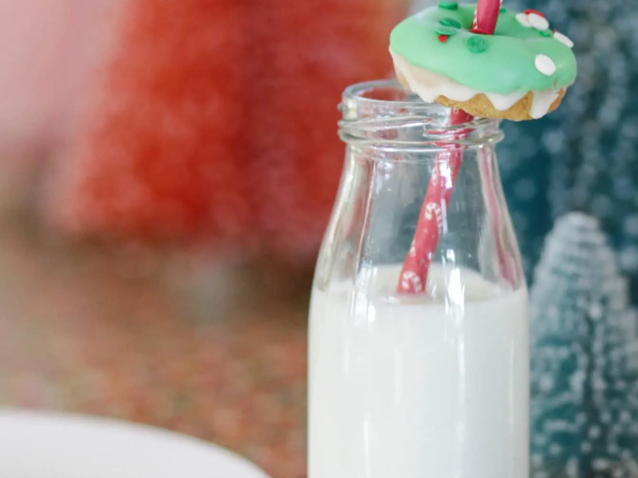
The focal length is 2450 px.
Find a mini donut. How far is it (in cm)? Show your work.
Position in the image: (483, 61)
Opposite edges: (391, 47), (574, 77)
Size in pixels = √((574 − 391)² + (77 − 47)²) = 185 px
Physical size ≈ 4.9 cm
Depth = focal length × physical size ÷ size in pixels = 2450 × 4.9 ÷ 185 = 64.9 cm
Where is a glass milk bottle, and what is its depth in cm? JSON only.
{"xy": [418, 369], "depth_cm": 66.3}
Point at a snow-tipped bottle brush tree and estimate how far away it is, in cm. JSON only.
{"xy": [591, 386], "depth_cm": 73.3}
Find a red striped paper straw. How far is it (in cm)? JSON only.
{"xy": [459, 115], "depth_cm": 67.4}
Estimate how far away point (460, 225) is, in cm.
67.4
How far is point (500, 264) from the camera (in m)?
0.682
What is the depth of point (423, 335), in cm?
66.3
